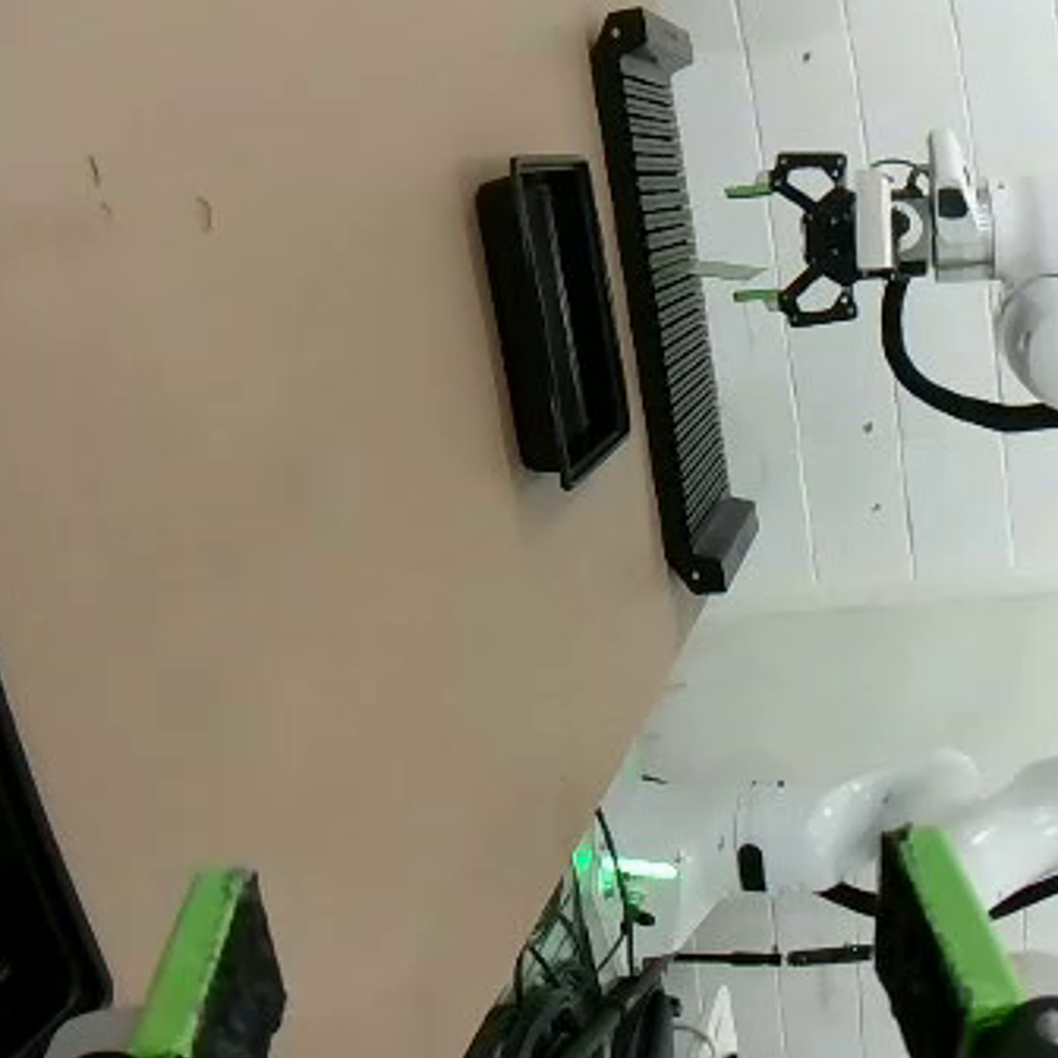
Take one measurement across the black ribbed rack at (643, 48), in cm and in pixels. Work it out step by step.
Real size ≈ 47.5 cm
Opposite edges: (635, 12), (714, 589)
Size in the image = √((714 - 635)² + (589 - 12)²) = 582 px
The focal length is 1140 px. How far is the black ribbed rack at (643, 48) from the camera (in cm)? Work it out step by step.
Distance = focal length × real size / size in the image = 1140 × 47.5 / 582 = 93.0 cm
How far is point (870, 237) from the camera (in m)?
0.872
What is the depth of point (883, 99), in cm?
191.2
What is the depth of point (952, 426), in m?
2.027
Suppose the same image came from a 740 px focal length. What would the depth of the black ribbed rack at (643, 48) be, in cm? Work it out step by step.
Distance = focal length × real size / size in the image = 740 × 47.5 / 582 = 60.4 cm
